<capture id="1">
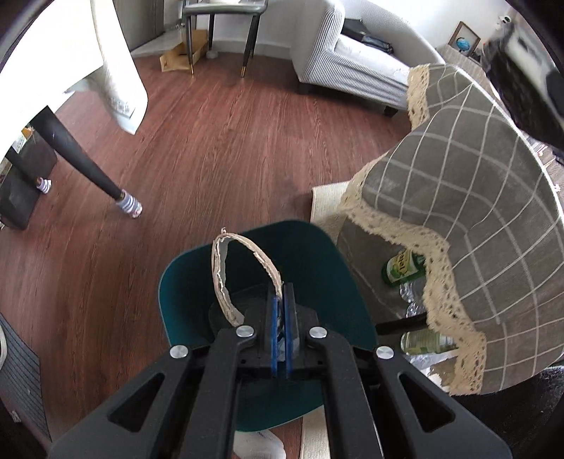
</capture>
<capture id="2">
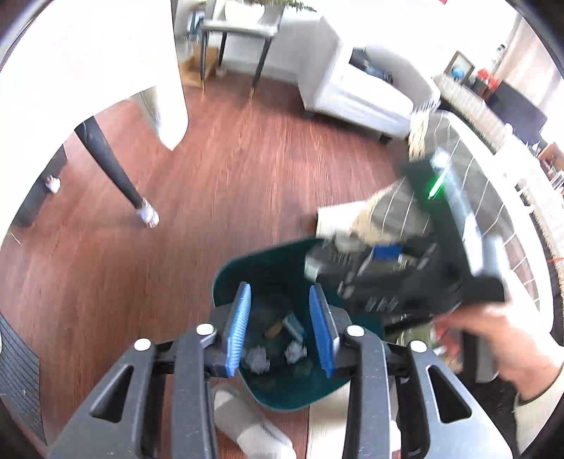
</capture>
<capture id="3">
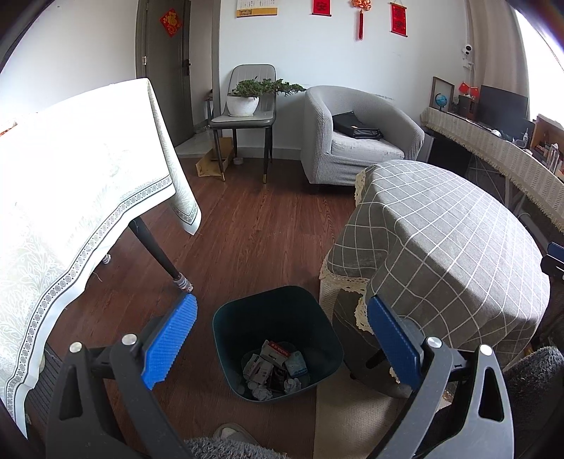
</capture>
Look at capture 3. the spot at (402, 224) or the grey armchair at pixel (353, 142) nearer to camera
The spot at (402, 224)
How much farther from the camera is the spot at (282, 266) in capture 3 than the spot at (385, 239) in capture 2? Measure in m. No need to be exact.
0.58 m
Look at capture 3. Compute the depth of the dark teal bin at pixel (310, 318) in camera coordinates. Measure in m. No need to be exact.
Around 0.48 m
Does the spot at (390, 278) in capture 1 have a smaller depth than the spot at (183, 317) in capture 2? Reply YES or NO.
YES
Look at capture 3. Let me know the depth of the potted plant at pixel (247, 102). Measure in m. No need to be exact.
Around 1.22 m
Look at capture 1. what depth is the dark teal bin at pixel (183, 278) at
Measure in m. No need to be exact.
Around 0.26 m
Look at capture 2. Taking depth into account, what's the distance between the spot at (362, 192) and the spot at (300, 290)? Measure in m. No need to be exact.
Around 0.59 m
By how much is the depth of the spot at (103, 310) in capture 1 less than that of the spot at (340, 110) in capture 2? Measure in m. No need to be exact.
0.56 m
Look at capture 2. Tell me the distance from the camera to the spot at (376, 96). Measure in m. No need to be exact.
Around 0.85 m
